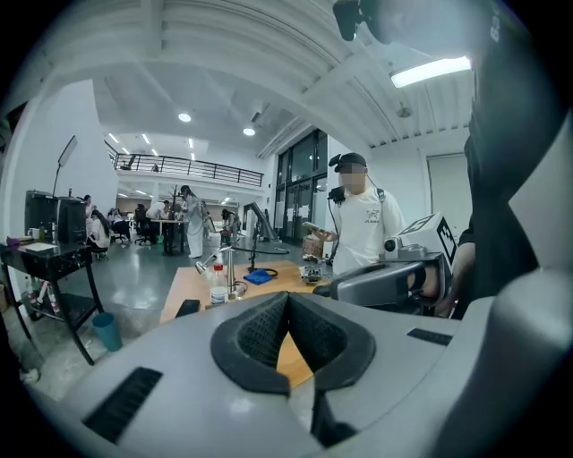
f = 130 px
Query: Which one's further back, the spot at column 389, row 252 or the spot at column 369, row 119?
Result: The spot at column 369, row 119.
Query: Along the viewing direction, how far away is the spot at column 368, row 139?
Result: 2.25 m.
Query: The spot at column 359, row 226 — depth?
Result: 0.83 m.
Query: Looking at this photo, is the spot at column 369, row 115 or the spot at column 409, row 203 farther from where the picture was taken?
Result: The spot at column 409, row 203.
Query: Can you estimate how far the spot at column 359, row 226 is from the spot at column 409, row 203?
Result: 2.29 m.
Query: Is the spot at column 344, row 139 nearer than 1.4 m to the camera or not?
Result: Nope.
